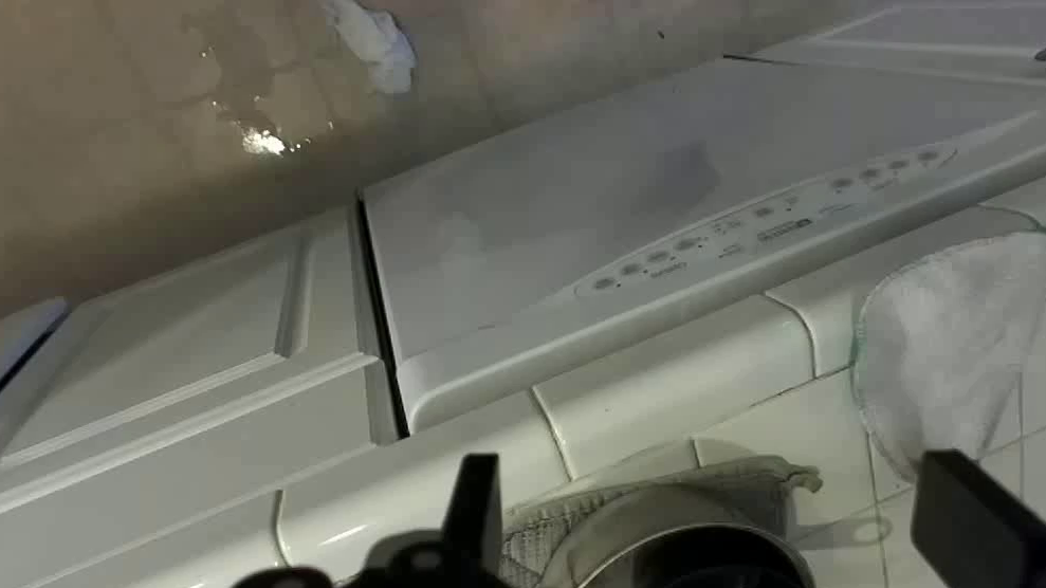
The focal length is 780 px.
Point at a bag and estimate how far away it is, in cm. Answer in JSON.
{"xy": [536, 551], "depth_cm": 44.9}
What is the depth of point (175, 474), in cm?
53.2
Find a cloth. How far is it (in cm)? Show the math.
Location: (953, 322)
Edge pixels: (881, 456), (1000, 235)
Size in the image = sqrt((1000 - 881)^2 + (456 - 235)^2) = 251 px
Physical size: about 14.2 cm
Depth = focal length * physical size / size in the image = 780 * 14.2 / 251 = 44.1 cm
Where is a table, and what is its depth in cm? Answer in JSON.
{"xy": [674, 386], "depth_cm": 43.3}
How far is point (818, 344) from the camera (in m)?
0.441
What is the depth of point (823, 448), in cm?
47.4
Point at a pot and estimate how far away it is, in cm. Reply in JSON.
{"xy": [616, 528], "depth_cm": 43.0}
